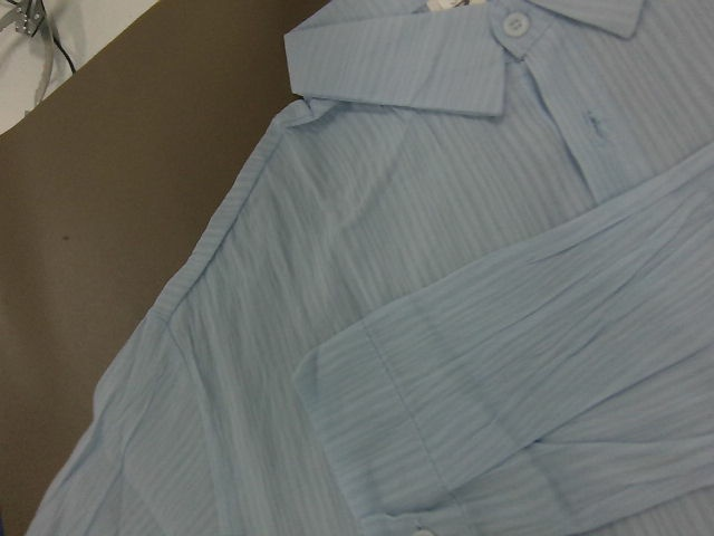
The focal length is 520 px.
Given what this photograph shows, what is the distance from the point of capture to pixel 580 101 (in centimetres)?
24.0

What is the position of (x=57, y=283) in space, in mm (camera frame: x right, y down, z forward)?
(-209, 12, 358)

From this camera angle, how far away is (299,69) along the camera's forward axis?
0.997ft

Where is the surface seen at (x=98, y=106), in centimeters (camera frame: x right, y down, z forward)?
(-18.6, -11.4, 36.8)

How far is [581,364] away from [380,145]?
0.15 meters

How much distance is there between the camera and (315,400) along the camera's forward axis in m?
0.27

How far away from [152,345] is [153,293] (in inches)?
1.28

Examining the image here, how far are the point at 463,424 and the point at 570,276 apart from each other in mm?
83

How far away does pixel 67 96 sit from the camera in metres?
0.38

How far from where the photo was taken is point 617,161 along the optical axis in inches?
9.07

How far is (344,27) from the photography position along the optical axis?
0.29m

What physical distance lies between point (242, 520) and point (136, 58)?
0.31 metres

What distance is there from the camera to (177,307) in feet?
1.03

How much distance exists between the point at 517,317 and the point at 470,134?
9.4 centimetres

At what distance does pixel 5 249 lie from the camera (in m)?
0.39

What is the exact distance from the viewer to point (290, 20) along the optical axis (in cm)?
31.4

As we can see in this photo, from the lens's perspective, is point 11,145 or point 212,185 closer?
point 212,185

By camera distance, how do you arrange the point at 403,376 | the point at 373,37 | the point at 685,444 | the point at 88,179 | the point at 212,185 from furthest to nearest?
the point at 88,179 → the point at 212,185 → the point at 373,37 → the point at 403,376 → the point at 685,444

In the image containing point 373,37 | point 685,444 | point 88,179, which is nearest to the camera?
point 685,444

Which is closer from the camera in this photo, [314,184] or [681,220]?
[681,220]

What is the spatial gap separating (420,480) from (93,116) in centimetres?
32.8

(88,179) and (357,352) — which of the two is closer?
(357,352)

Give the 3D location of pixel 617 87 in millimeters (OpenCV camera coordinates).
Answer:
(118, -82, 236)
